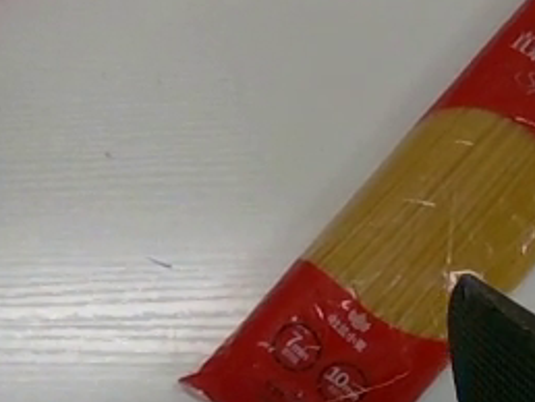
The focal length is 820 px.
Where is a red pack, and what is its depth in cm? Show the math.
Location: (494, 173)
Edge pixels: (387, 160), (528, 270)
Apparent span = √((528 - 387)² + (270 - 160)²) = 179 px
Real span ≈ 7.9 cm
Depth = focal length × real span / apparent span = 820 × 7.9 / 179 = 36.2 cm
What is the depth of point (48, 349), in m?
0.37
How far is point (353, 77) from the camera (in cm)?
39.9
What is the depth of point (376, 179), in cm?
37.5
